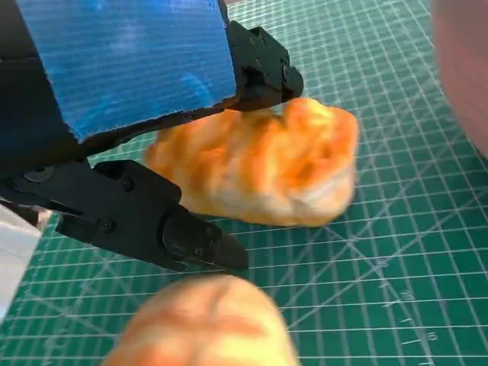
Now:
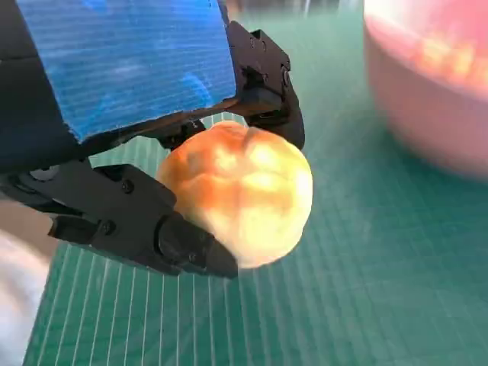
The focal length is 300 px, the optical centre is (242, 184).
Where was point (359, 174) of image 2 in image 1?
[423, 225]
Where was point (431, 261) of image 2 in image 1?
out of view
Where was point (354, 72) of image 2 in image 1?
[426, 47]
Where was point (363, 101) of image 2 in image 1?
[438, 93]
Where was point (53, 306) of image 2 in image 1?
out of view
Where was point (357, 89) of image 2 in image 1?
[428, 74]
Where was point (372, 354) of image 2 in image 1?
out of view
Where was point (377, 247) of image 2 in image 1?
out of view
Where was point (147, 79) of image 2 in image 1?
on the gripper
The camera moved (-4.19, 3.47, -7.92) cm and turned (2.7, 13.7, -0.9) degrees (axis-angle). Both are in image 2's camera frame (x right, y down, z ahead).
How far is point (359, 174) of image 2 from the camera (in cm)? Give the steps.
In image 1: (423, 225)
Lens distortion: small
With the camera's turn undone = (423, 225) rotated by (-2.7, -13.7, 0.9) degrees = (336, 237)
Shift in y = 237 - 174 = 63 px
Pixels from centre = 237 - 184 = 53 px
Depth = (focal length × move down - pixels from centre × move ahead) / shift = (300 × 3.47 - 53 × (-7.92)) / 63 = (1041 - (-419.76)) / 63 = 1460.76 / 63 = 23.2 cm
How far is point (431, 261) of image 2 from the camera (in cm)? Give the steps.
In image 1: out of view, so can't triangulate
Depth by eye ≈ 18.3 cm
